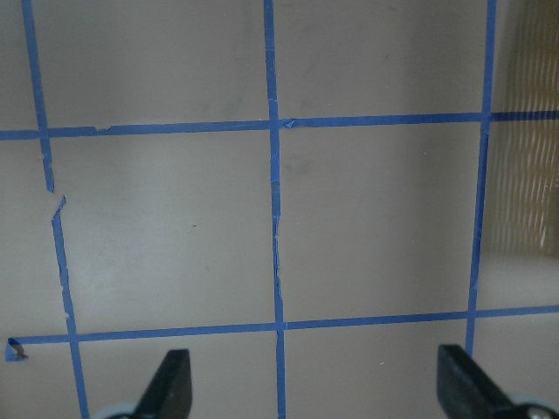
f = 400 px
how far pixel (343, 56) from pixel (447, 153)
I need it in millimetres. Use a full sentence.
The direct distance between pixel (343, 56) and pixel (447, 153) works out to 161 millimetres.
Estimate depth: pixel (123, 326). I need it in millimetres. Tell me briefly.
The distance between the lens and pixel (123, 326) is 479 millimetres.
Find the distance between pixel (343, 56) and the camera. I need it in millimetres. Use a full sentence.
As far as I can tell, pixel (343, 56) is 431 millimetres from the camera.
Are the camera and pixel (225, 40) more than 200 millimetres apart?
Yes.
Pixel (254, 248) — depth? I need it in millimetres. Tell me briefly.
The camera is separated from pixel (254, 248) by 469 millimetres.
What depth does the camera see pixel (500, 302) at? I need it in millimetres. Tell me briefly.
From the lens, pixel (500, 302) is about 504 millimetres away.
